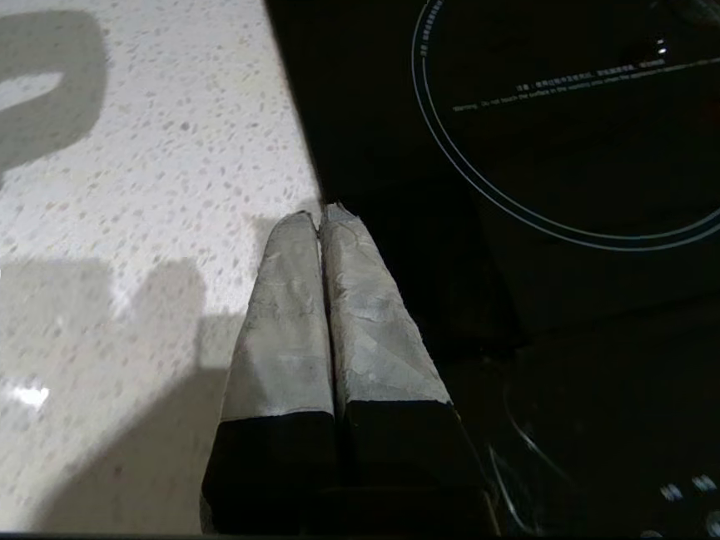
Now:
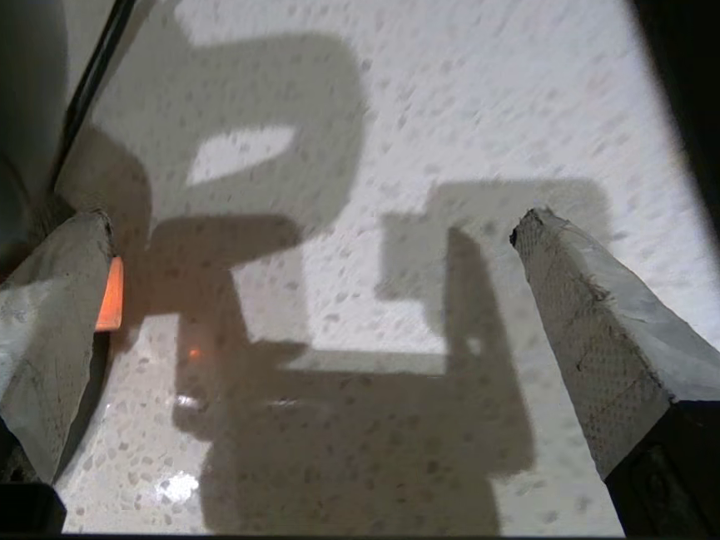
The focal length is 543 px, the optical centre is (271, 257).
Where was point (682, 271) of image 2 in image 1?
[285, 141]
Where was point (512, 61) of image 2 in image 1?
[196, 28]
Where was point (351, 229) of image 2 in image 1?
[102, 133]
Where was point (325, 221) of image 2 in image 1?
[84, 130]
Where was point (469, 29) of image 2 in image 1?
[171, 8]
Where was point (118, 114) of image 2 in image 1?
out of view
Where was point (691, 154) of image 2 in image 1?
[290, 79]
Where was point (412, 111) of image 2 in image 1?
[137, 60]
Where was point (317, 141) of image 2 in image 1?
[76, 81]
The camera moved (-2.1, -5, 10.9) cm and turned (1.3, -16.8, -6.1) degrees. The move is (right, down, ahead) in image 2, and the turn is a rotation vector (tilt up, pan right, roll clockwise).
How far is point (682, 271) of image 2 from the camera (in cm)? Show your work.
Same point in image 1: (285, 141)
Lens distortion: small
With the camera's turn undone = (285, 141) rotated by (-1.3, 16.8, 6.1) degrees = (462, 159)
Shift in x = 462 - 682 = -220 px
Pixels from centre = 462 - 271 = 191 px
Depth = (focal length * move right - pixels from centre * move ahead) / shift = (543 * (-2.1) - 191 * 10.9) / (-220) = (-1140.3 - 2081.9) / (-220) = -3222.2 / (-220) = 14.6 cm
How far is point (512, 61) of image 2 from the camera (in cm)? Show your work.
Same point in image 1: (196, 28)
Lens distortion: small
With the camera's turn undone = (196, 28) rotated by (-1.3, 16.8, 6.1) degrees = (380, 42)
Shift in x = 380 - 512 = -132 px
Pixels from centre = 380 - 271 = 109 px
Depth = (focal length * move right - pixels from centre * move ahead) / shift = (543 * (-2.1) - 109 * 10.9) / (-132) = (-1140.3 - 1188.1) / (-132) = -2328.4 / (-132) = 17.6 cm
